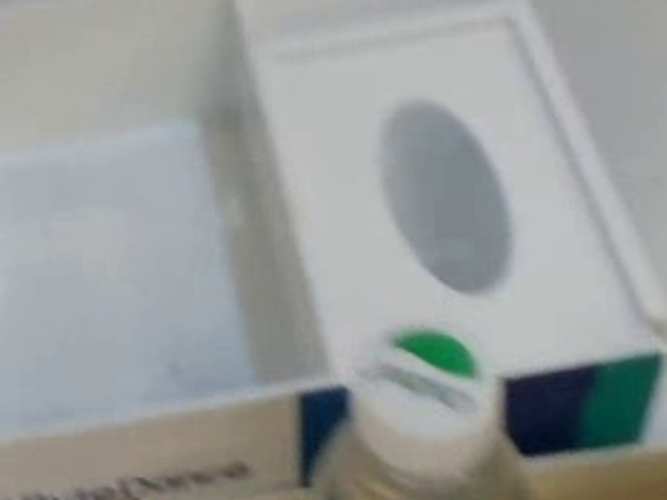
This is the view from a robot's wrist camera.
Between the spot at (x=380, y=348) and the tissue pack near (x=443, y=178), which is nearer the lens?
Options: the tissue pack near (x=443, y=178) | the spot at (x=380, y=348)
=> the spot at (x=380, y=348)
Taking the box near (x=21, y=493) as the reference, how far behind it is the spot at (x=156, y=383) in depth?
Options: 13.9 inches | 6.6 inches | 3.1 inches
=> 3.1 inches
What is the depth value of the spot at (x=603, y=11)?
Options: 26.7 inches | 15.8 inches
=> 26.7 inches
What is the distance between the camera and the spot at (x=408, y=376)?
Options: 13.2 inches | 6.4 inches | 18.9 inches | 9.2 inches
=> 13.2 inches
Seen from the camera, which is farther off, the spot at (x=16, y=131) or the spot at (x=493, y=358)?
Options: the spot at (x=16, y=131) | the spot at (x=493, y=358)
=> the spot at (x=16, y=131)
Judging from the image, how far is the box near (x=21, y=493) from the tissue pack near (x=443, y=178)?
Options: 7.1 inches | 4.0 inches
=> 7.1 inches
